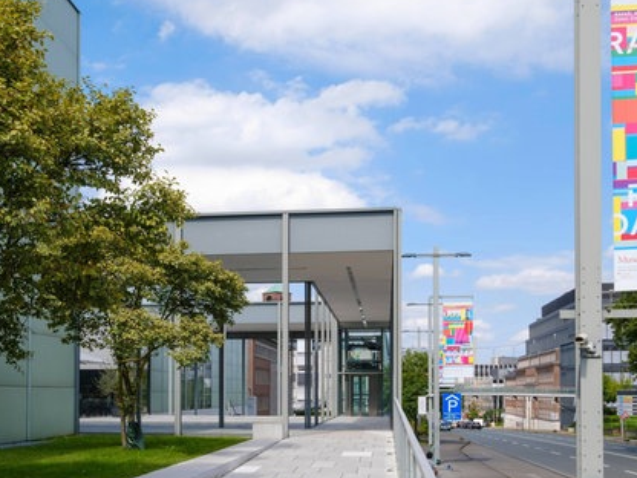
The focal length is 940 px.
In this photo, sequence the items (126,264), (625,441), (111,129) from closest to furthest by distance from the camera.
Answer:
(111,129)
(126,264)
(625,441)

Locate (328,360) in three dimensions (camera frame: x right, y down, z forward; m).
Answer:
(0.75, 9.35, 72.31)

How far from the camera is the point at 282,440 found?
32.7 meters

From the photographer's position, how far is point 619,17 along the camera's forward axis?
8.07 m

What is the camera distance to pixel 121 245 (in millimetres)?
14430

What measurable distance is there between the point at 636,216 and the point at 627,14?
1686mm

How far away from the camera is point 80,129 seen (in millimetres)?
13339

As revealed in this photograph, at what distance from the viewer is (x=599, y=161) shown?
25.4ft

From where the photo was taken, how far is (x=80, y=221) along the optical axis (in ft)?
43.0

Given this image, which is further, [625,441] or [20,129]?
[625,441]

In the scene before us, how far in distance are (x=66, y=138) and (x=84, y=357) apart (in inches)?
1824

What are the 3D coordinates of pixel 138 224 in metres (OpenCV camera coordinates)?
(-2.84, -0.23, 14.73)

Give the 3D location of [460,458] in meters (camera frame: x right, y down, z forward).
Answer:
(5.74, 8.94, 38.55)

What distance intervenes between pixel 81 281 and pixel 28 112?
320cm

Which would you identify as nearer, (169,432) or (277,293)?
(169,432)

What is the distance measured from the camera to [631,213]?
7.99 m

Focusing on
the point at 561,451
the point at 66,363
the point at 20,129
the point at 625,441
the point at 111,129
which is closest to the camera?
the point at 20,129

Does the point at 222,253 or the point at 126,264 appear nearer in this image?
the point at 126,264

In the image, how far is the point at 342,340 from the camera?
75908 millimetres

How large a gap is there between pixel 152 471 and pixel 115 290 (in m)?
5.54

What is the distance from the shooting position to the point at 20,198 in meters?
12.1

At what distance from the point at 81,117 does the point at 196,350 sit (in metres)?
12.9

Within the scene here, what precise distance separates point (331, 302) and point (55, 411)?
75.5ft
